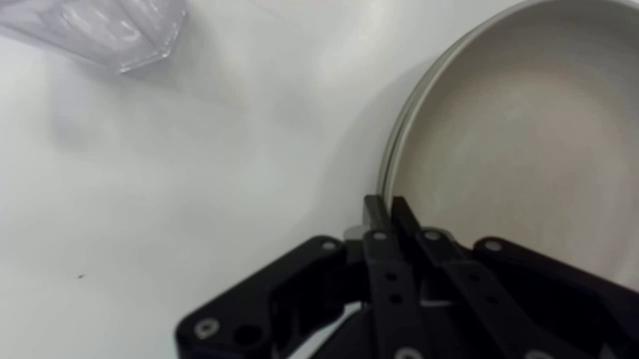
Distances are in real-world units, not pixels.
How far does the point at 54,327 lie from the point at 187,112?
133 mm

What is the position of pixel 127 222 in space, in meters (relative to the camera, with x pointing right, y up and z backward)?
(-0.104, -0.022, -0.196)

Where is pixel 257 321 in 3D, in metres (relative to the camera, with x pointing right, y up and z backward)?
(-0.015, -0.034, -0.088)

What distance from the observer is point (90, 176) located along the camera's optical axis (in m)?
0.191

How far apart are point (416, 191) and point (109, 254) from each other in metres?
0.168

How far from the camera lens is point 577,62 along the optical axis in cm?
19.8

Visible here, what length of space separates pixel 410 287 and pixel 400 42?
0.170 meters

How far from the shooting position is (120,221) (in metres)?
0.195

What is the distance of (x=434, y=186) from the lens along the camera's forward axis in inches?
7.99

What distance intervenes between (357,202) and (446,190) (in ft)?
0.169

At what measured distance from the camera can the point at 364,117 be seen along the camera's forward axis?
0.716 ft

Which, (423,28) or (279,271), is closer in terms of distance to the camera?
(279,271)

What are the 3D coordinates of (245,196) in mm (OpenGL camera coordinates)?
(-43, -9, -207)

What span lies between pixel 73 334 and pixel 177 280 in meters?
0.059

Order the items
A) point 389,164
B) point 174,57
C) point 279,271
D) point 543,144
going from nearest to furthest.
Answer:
point 279,271 → point 389,164 → point 174,57 → point 543,144

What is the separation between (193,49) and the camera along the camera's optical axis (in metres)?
0.197

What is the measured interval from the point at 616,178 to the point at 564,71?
0.084 meters

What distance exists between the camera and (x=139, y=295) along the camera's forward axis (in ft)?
0.657

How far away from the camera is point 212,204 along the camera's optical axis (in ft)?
0.670

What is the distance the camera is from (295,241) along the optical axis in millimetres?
215

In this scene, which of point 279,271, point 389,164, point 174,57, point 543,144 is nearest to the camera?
point 279,271
